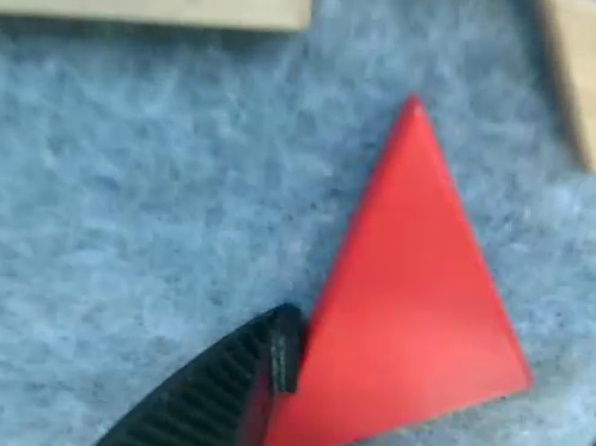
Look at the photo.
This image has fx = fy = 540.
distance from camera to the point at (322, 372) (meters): 0.108
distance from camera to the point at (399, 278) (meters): 0.097
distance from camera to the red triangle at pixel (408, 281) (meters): 0.097
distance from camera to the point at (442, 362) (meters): 0.105
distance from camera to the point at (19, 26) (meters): 0.087
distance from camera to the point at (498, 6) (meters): 0.081
